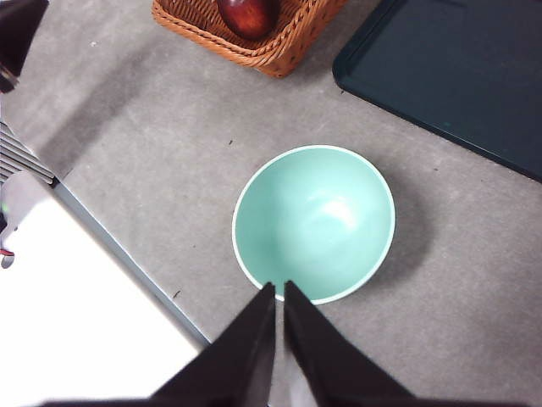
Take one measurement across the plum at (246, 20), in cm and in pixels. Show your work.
Real size ≈ 5.7 cm
Edges: (223, 20), (277, 20)
Size in pixels = 277 − 223 = 54 px
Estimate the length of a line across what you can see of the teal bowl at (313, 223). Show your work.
Real size ≈ 12.2 cm
Edges: (233, 211), (393, 235)
Size in pixels = √((393 − 233)² + (235 − 211)²) = 162 px
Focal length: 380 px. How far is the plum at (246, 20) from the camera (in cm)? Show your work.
Depth = focal length × real size / size in pixels = 380 × 5.7 / 54 = 40.1 cm
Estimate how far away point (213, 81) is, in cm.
43.6
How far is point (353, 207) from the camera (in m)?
0.32
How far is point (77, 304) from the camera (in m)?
0.38
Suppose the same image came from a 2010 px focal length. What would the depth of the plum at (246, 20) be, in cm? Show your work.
Depth = focal length × real size / size in pixels = 2010 × 5.7 / 54 = 212.2 cm
